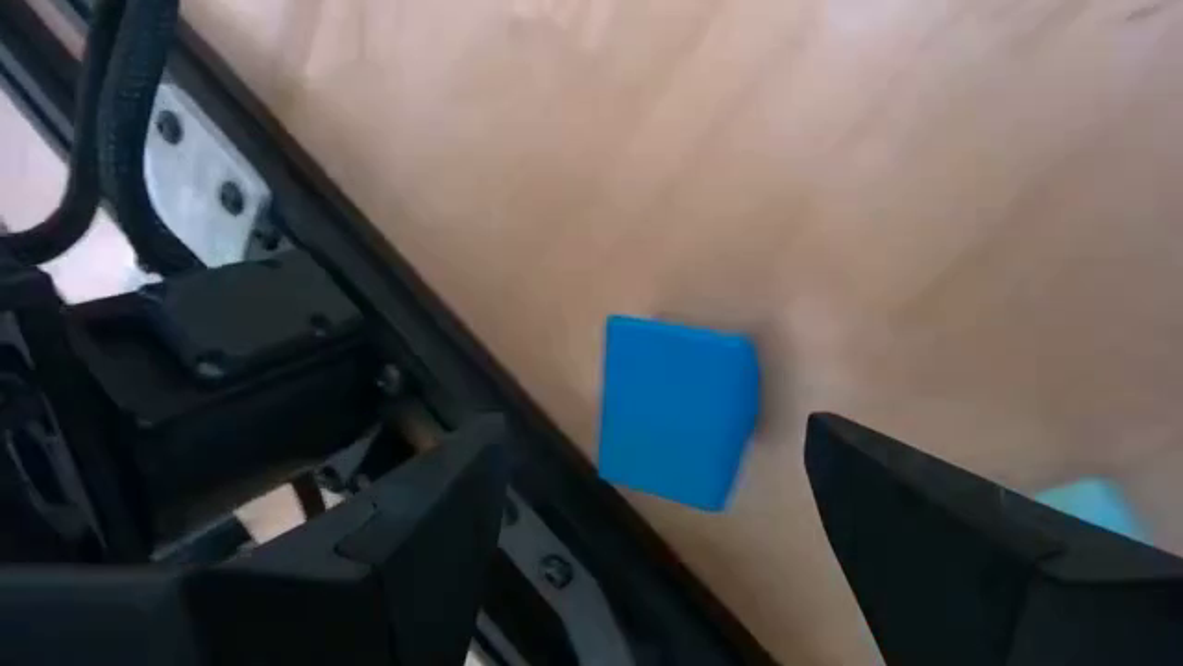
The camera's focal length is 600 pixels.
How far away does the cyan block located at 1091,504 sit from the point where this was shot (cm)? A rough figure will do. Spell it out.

eleven centimetres

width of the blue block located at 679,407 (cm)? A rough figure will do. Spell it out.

three centimetres

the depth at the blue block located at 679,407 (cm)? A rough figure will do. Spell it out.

thirteen centimetres

